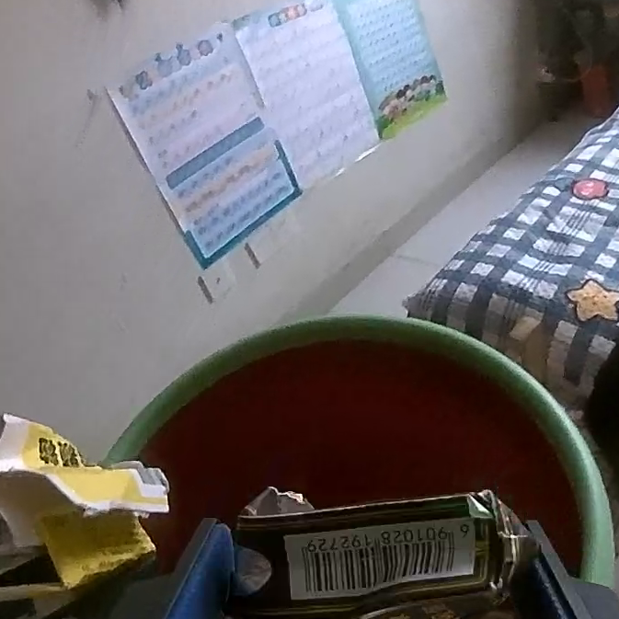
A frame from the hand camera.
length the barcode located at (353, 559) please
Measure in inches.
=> 1.3 inches
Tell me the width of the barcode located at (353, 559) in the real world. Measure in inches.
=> 0.4 inches
